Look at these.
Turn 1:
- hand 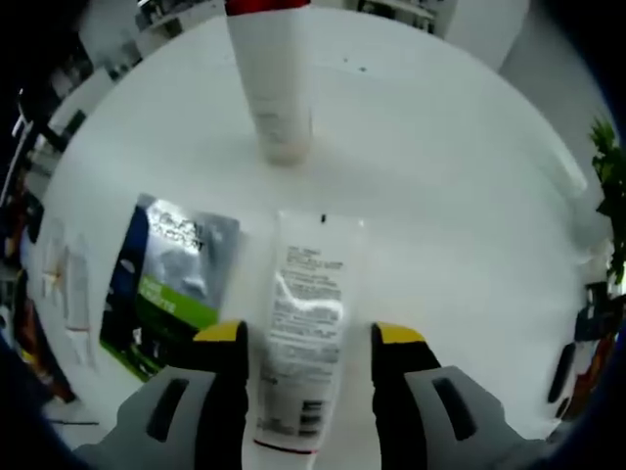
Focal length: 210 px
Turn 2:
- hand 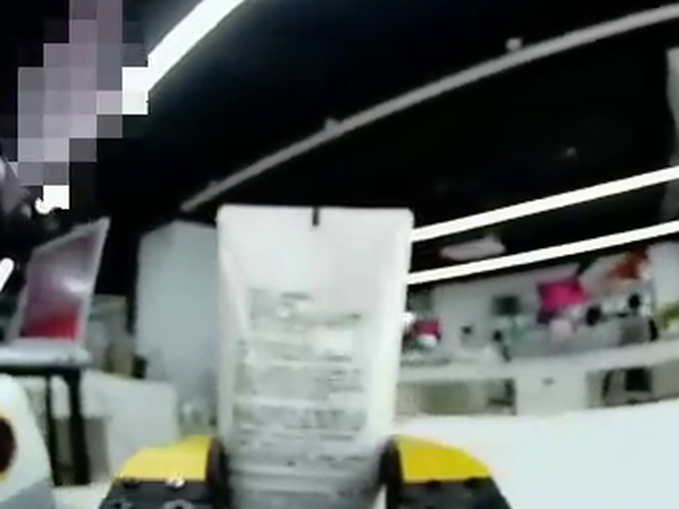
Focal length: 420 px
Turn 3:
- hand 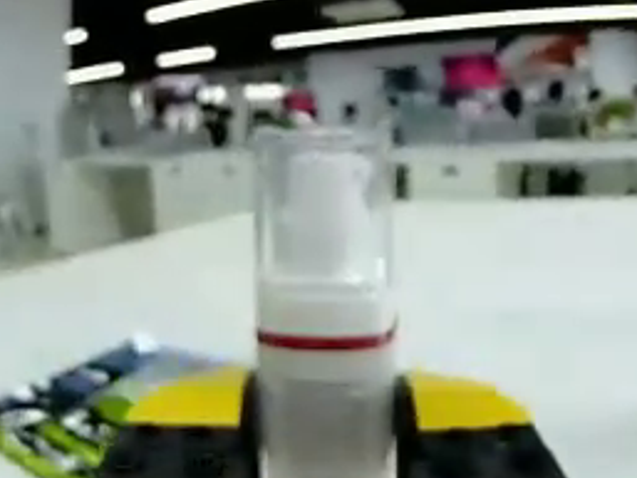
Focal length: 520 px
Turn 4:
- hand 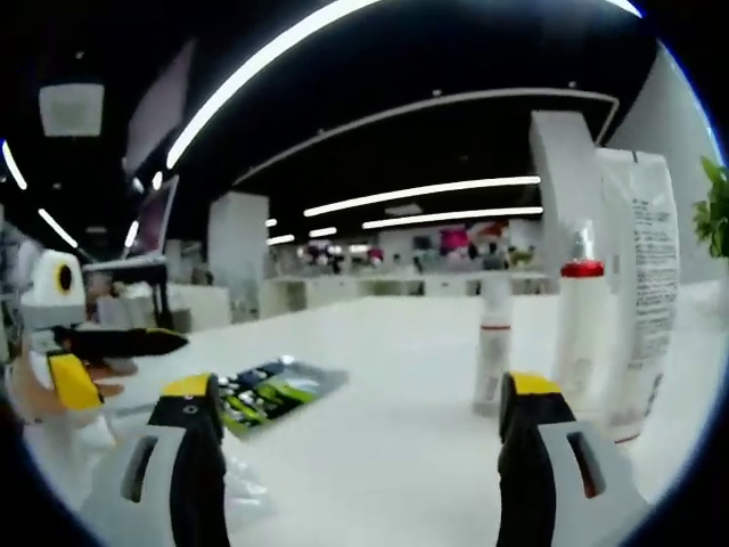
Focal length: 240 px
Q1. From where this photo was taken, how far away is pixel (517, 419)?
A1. 62 mm

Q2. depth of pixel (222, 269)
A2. 3544 mm

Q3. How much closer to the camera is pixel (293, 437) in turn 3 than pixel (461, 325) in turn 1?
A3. 21 mm

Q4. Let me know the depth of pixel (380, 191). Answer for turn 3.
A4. 100 mm

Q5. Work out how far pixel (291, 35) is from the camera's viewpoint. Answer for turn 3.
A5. 4549 mm

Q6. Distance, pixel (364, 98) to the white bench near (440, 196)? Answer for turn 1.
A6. 138 mm

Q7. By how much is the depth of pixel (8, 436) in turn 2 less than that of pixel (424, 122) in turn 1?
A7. 77 mm

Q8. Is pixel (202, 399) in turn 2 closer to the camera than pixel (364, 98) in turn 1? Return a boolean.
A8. False

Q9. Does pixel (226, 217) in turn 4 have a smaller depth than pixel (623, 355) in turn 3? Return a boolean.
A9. False

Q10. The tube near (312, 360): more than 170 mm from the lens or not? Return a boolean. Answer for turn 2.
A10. False

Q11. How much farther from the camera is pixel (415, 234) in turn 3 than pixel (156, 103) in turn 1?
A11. 511 mm

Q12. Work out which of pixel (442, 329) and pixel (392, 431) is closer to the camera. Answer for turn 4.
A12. Pixel (392, 431)

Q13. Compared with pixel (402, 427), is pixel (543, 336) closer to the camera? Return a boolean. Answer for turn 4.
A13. False

